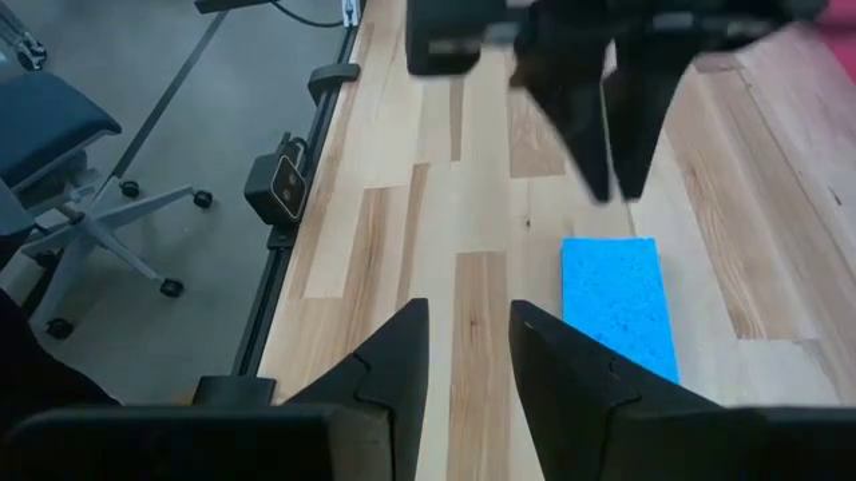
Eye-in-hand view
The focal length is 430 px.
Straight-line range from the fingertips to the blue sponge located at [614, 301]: nineteen centimetres.
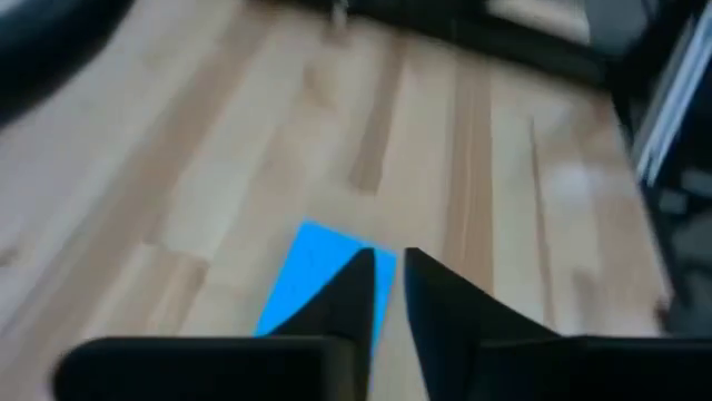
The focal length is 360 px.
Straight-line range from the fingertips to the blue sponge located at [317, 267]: ten centimetres.
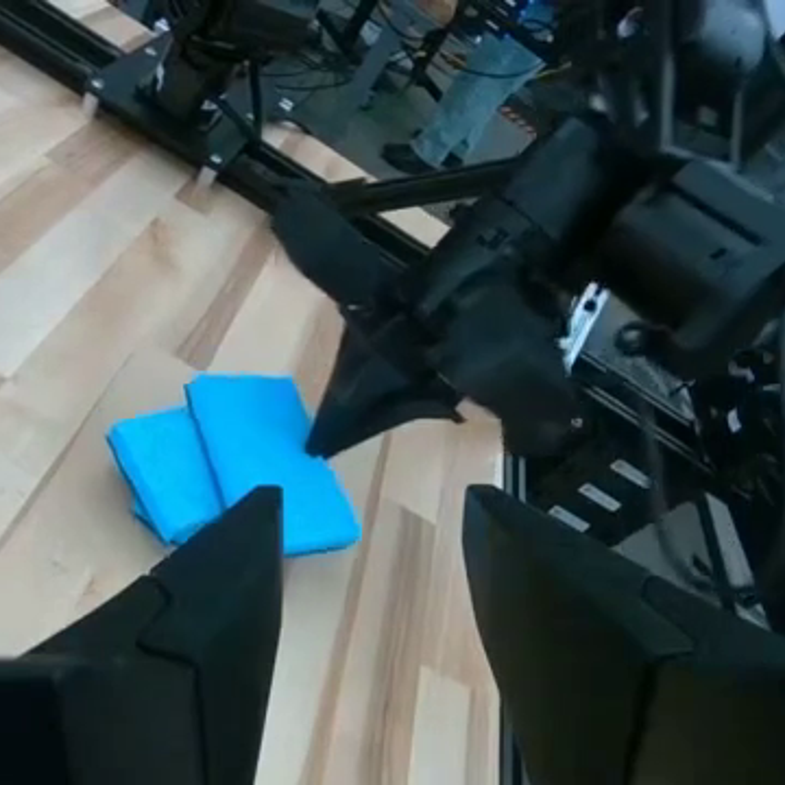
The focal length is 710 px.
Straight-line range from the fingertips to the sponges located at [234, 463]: twenty-four centimetres.
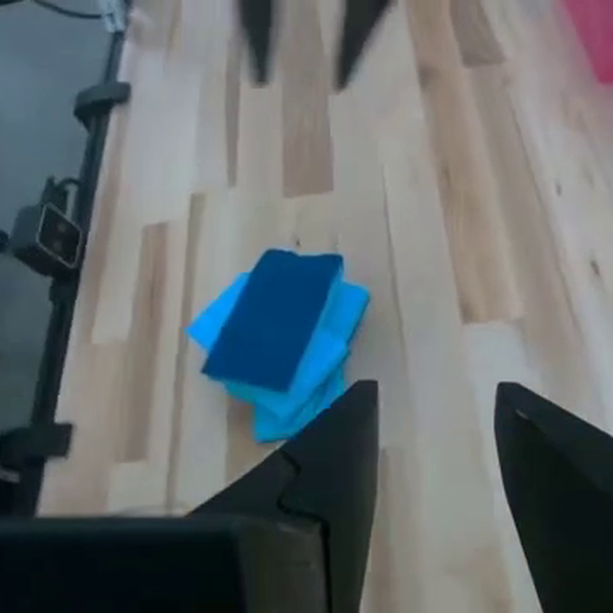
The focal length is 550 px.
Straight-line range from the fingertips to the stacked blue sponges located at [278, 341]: twenty-four centimetres.
